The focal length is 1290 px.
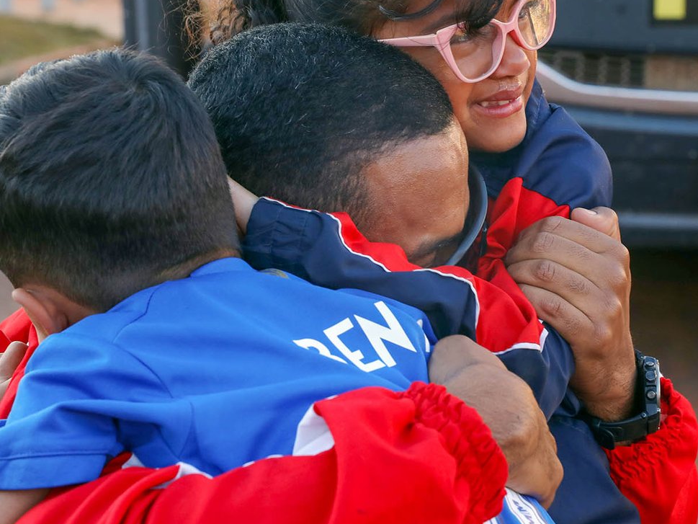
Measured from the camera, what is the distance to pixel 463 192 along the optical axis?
4.67 feet

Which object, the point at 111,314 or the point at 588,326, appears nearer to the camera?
the point at 111,314

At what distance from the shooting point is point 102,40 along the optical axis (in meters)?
11.0

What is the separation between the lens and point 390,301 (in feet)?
4.19

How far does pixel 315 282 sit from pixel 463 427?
0.25 m

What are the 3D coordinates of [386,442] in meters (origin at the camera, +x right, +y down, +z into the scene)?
(0.03, 0.15, 1.10)

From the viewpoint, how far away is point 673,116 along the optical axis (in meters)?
3.53

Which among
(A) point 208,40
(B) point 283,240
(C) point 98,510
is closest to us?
(C) point 98,510

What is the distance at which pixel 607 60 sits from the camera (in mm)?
3561

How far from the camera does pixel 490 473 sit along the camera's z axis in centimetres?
116

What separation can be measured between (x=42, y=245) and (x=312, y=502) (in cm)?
38

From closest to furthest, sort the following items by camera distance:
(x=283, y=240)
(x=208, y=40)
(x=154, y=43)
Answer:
(x=283, y=240)
(x=208, y=40)
(x=154, y=43)

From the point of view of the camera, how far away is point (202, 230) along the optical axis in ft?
4.22

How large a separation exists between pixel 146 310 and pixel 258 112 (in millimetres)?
308

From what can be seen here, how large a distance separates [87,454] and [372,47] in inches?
23.2

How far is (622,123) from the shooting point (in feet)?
11.6

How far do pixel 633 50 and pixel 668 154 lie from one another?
30cm

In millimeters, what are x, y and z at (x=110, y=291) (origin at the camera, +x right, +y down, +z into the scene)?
(-232, 29, 1272)

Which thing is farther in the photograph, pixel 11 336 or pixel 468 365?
pixel 11 336

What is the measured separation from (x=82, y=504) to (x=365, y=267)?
0.36 metres

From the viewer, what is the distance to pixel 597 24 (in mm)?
3490

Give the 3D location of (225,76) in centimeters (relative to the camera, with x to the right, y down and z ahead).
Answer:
(-14, -21, 149)

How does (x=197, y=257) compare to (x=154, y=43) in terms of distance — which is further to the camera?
(x=154, y=43)
